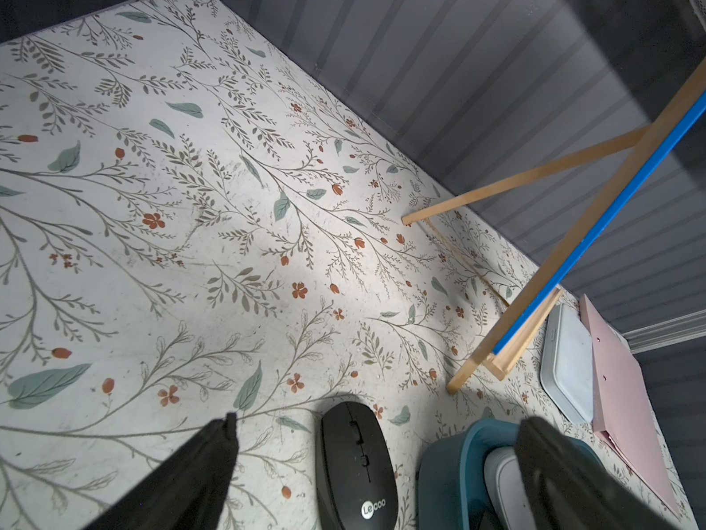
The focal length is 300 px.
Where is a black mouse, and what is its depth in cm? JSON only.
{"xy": [355, 462], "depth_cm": 21.9}
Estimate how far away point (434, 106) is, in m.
0.50
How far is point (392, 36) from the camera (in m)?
0.44
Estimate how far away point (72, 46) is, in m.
0.26
